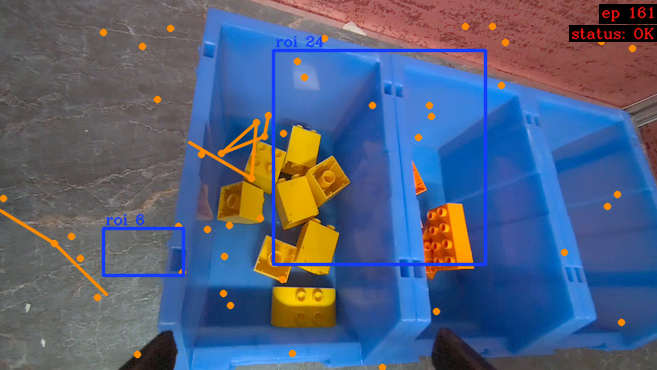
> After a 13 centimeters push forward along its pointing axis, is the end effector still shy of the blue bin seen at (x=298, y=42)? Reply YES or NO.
YES.
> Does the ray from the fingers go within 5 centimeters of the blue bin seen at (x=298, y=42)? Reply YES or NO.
NO.
